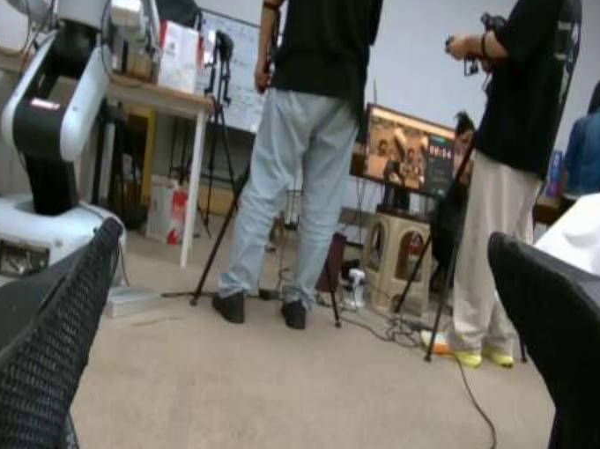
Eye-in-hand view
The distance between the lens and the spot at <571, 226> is 2 feet.
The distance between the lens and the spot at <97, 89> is 5 feet.
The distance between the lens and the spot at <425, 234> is 8 feet.
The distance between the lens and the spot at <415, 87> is 15 feet.
